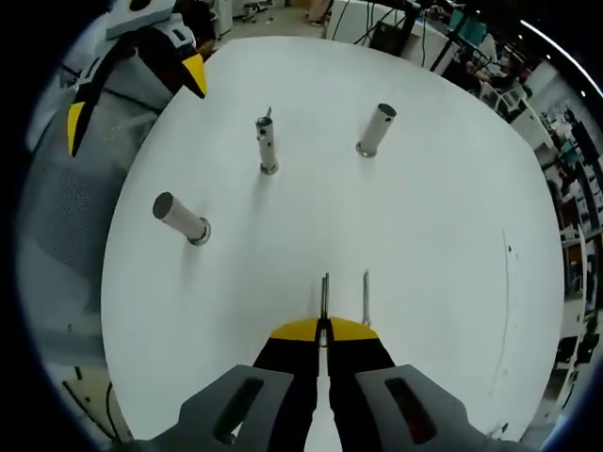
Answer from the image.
Of the point at column 434, row 261 and the point at column 350, row 113, the one in front from the camera's view is the point at column 434, row 261.
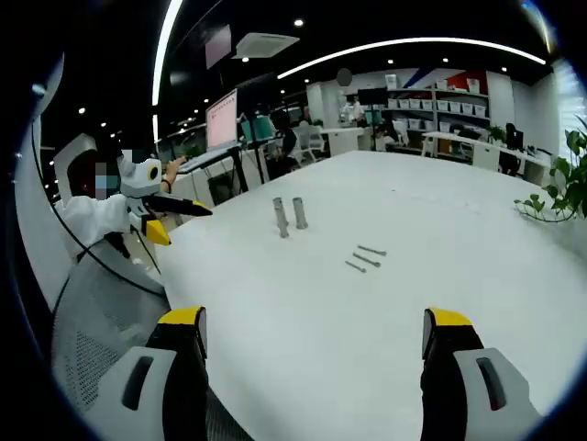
Of the point at column 350, row 112 and the point at column 288, row 93, the one in front from the camera's view is the point at column 350, row 112.
